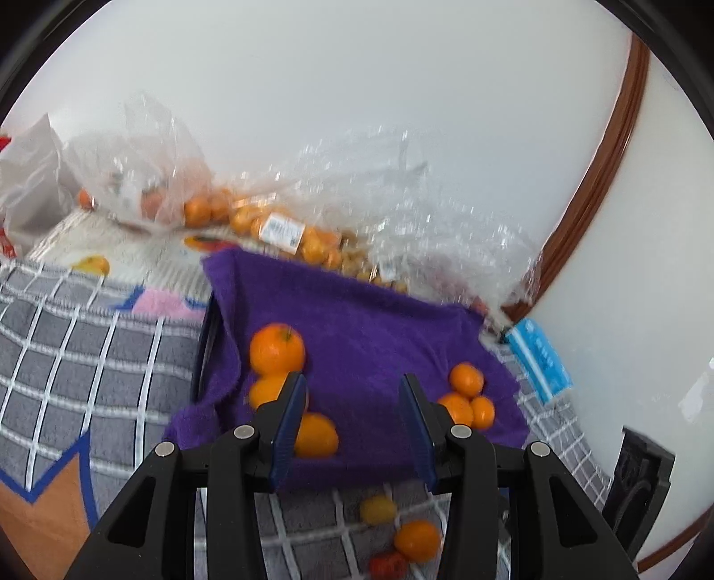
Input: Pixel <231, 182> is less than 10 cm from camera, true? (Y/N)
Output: N.
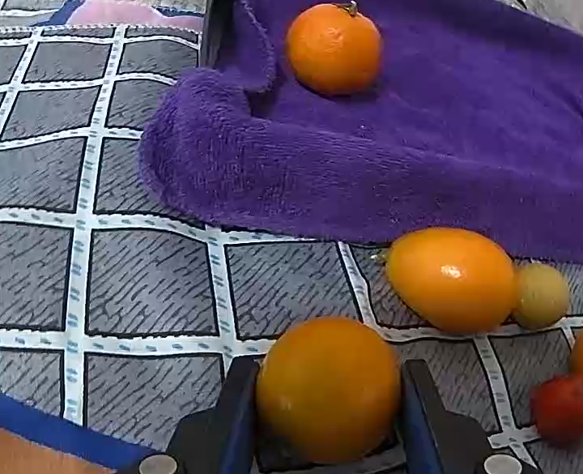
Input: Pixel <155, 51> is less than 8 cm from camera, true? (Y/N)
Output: N.
